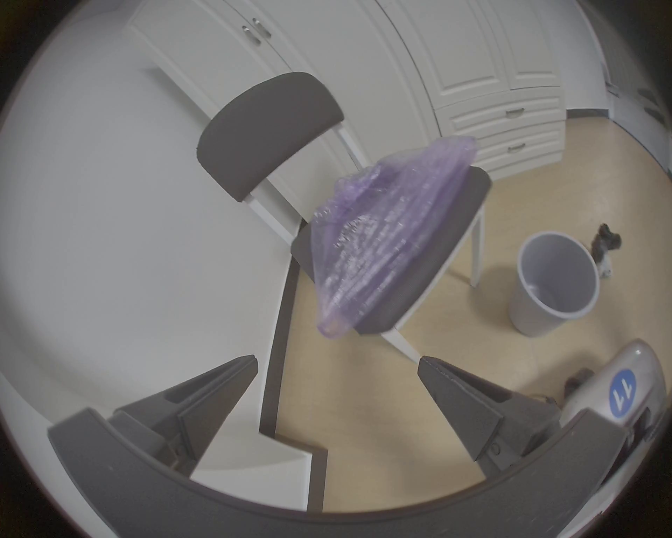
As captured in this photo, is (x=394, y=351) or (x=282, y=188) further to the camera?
(x=282, y=188)

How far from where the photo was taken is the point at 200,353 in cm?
52.3

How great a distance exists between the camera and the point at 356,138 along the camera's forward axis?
0.65 m

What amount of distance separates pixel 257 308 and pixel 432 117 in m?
1.13

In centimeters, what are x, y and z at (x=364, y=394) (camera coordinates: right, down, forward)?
(10.0, 43.9, 55.6)

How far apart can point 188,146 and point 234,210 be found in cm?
43.6

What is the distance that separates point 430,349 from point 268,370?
26.88 inches

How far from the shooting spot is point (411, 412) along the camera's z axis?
1.465ft

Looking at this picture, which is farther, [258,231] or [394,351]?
[258,231]

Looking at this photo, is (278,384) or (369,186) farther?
(278,384)

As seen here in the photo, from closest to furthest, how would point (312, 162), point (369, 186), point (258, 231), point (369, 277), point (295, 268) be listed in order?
1. point (369, 277)
2. point (369, 186)
3. point (312, 162)
4. point (258, 231)
5. point (295, 268)

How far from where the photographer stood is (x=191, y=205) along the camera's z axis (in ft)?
2.11

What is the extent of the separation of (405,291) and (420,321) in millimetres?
455

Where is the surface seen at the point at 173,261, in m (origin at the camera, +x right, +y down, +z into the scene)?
(-0.601, -0.031, 0.530)

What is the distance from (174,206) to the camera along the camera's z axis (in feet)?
1.86

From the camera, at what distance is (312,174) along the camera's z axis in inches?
30.87

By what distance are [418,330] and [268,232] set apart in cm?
92.9

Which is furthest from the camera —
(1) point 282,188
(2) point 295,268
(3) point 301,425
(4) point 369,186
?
(2) point 295,268

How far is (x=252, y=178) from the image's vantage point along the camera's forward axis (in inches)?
14.95

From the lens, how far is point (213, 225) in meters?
0.72

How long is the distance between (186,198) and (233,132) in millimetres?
523

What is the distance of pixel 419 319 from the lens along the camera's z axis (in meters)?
0.60

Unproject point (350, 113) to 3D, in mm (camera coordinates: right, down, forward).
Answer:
(56, -605, 565)
